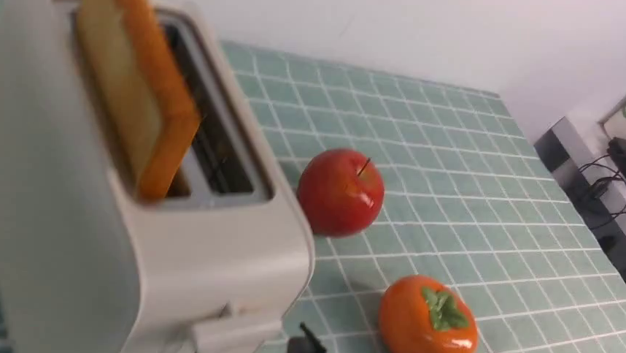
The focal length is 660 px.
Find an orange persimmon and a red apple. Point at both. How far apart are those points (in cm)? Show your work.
Orange persimmon: at (427, 323), depth ≈ 54.5 cm
Red apple: at (340, 191), depth ≈ 58.0 cm
Gap in the image plane ≈ 12.9 cm
Depth gap = 58.0 - 54.5 = 3.5 cm
Distance = sqrt(gap in the image plane^2 + depth gap^2) = sqrt(12.9^2 + 3.5^2) = 13.4 cm
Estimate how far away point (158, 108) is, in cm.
29.1
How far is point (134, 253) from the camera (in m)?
0.292
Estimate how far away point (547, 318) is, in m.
0.749
